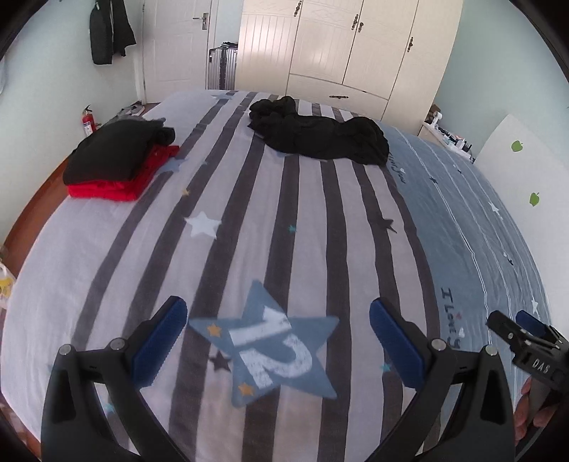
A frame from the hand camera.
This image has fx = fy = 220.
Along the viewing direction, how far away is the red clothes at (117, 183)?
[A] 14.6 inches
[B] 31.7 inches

[A] 14.6 inches

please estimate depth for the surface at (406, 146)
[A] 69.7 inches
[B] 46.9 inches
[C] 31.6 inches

[C] 31.6 inches

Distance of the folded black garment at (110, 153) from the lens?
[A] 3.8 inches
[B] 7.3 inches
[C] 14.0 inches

[C] 14.0 inches

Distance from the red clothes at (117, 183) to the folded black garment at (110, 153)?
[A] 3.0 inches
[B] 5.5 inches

[A] 3.0 inches

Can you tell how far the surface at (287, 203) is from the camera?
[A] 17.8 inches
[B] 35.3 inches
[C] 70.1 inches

[A] 17.8 inches

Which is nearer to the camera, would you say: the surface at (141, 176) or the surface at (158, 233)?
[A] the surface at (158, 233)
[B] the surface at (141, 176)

[A] the surface at (158, 233)

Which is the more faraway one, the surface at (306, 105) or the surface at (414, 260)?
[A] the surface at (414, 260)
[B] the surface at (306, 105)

[B] the surface at (306, 105)

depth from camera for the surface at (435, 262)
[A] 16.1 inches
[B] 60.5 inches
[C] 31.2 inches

[A] 16.1 inches

